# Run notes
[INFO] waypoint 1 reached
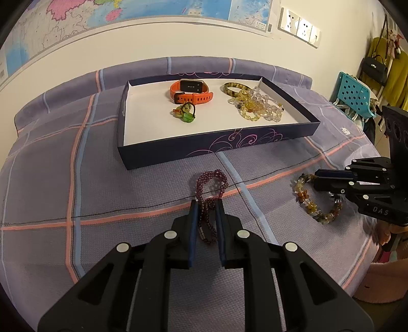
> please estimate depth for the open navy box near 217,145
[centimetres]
16.4
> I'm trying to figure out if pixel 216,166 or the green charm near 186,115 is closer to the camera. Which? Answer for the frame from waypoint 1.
pixel 216,166
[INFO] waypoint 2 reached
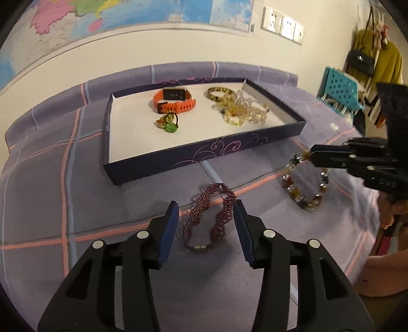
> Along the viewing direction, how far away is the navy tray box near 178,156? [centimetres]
15.2
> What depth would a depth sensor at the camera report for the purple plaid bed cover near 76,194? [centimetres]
12.4
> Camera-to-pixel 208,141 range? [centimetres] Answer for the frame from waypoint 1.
15.5
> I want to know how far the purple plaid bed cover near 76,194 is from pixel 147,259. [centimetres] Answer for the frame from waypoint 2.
12.8
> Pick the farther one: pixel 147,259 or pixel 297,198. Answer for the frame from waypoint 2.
pixel 297,198
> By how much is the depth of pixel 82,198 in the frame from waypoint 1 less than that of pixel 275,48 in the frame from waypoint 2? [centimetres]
28.1
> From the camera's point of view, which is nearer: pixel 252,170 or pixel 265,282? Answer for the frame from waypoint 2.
pixel 265,282
